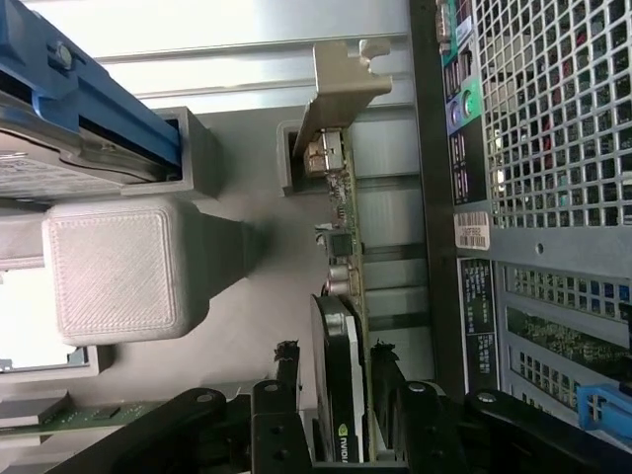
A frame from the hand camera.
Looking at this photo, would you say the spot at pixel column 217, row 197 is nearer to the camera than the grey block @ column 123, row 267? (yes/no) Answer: no
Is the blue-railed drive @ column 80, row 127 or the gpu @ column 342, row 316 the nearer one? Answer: the blue-railed drive
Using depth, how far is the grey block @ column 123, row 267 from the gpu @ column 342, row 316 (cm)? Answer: 8.7 cm
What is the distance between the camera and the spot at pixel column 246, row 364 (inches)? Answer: 8.5 in
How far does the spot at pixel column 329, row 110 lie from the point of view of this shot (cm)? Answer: 10.9 cm
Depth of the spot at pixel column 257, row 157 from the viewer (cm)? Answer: 21.5 cm
